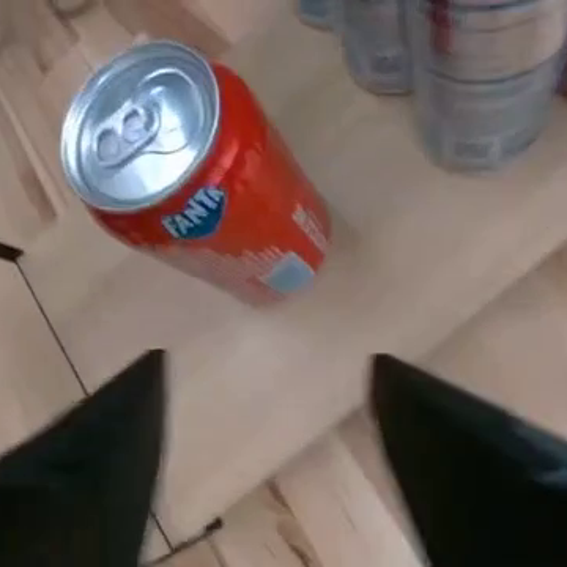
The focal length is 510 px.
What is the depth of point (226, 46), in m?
0.35
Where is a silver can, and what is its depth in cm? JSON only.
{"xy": [489, 44], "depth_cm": 14.4}
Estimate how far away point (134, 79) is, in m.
0.14
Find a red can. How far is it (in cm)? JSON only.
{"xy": [188, 180], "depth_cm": 13.6}
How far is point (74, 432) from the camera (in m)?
0.07
